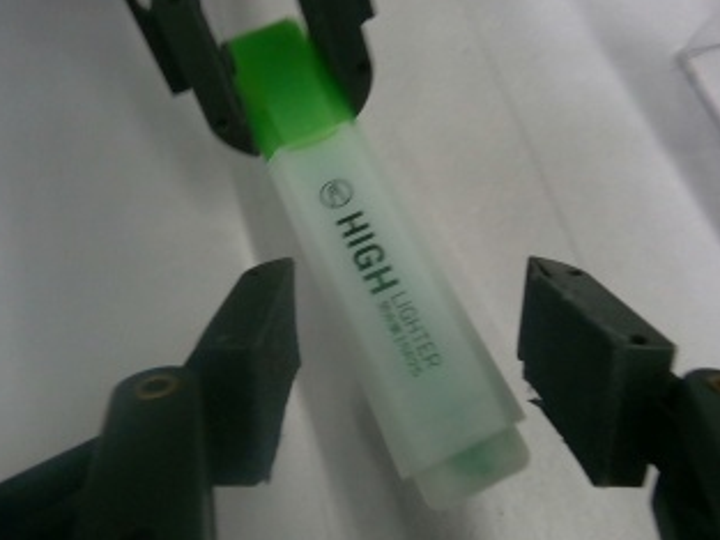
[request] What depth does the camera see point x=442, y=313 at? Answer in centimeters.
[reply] 10.0
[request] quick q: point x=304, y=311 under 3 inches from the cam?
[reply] No.
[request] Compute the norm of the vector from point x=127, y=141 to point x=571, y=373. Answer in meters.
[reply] 0.147
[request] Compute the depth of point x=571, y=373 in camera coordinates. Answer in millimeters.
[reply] 80
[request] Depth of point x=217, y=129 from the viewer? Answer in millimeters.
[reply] 120
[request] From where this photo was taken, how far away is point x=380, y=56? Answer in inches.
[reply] 7.1
